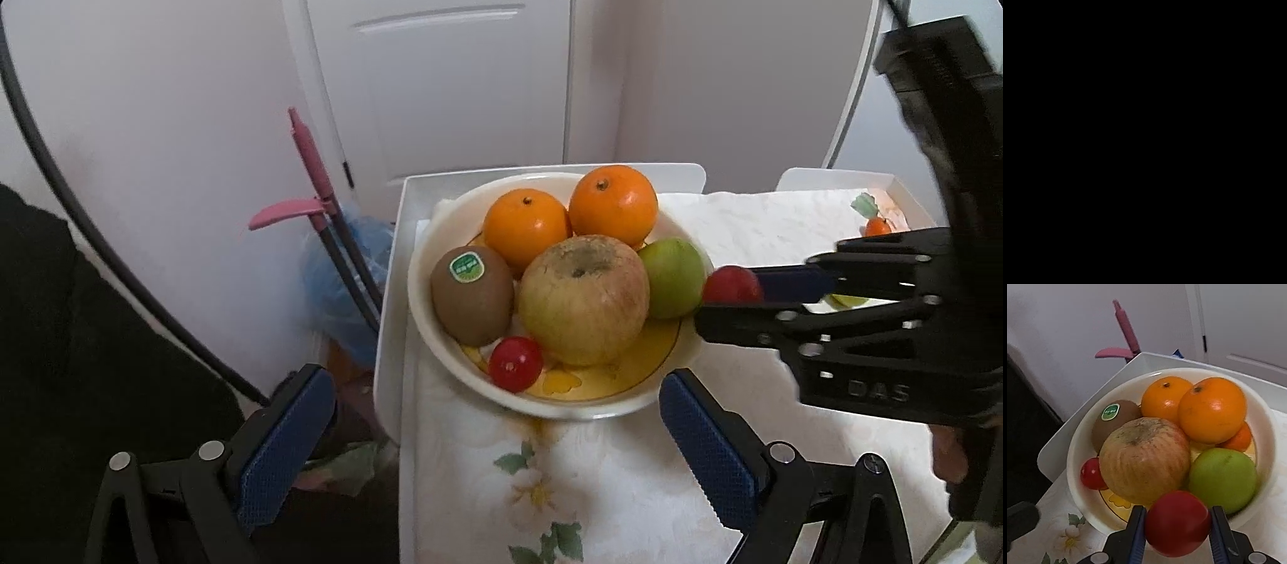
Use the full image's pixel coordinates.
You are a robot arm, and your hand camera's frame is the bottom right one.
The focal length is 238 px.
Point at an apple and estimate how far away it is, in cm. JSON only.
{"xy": [1144, 459], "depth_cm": 15.6}
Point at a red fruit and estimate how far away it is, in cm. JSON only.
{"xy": [1177, 523], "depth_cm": 10.5}
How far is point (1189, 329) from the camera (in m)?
1.157
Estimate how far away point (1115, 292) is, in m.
0.681
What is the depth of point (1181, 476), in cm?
16.8
